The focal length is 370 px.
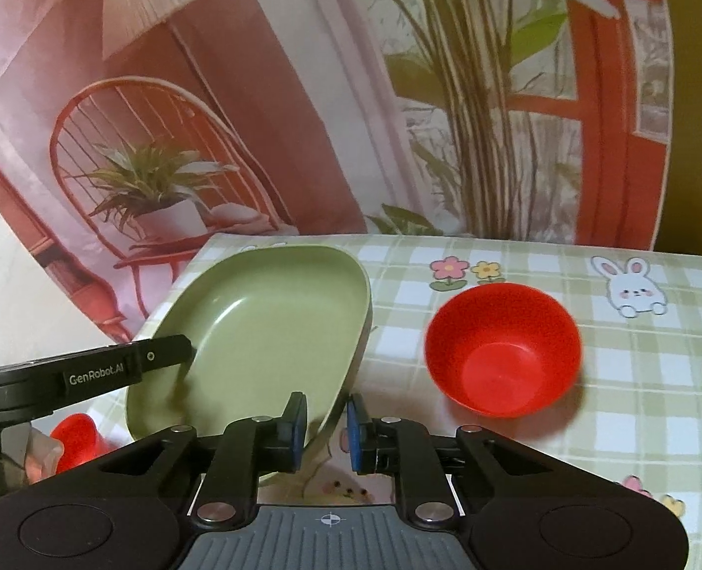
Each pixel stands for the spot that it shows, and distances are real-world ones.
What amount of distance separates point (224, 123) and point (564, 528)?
48.1cm

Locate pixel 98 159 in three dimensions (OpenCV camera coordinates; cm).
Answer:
(-40.1, -21.5, 47.4)

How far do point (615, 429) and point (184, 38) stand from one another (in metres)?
0.550

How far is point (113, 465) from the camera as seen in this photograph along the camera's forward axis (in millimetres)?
61

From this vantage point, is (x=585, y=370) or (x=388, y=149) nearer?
(x=585, y=370)

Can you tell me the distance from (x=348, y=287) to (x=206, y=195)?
1.378ft

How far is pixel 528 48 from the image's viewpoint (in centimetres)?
26.1

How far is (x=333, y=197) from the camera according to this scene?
0.487m

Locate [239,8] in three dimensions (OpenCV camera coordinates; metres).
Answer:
(-0.106, -0.285, 0.287)

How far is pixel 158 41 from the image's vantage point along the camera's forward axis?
31.7 cm

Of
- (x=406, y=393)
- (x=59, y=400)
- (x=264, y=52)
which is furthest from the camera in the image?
(x=264, y=52)

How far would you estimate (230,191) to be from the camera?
20.32 inches

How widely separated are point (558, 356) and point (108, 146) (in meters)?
0.624

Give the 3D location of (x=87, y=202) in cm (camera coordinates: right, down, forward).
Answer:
(-48.5, -16.6, 55.1)

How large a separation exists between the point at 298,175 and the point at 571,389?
399mm

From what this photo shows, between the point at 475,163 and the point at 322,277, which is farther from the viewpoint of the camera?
the point at 475,163

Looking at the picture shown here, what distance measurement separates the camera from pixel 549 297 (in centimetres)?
25.8

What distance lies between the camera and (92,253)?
0.666m

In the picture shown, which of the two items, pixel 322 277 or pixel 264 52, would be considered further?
pixel 264 52

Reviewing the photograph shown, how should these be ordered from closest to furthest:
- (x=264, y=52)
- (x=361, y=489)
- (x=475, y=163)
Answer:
(x=361, y=489), (x=264, y=52), (x=475, y=163)

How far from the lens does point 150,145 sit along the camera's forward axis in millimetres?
450

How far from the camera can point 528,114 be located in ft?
1.024

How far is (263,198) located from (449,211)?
26.2 centimetres
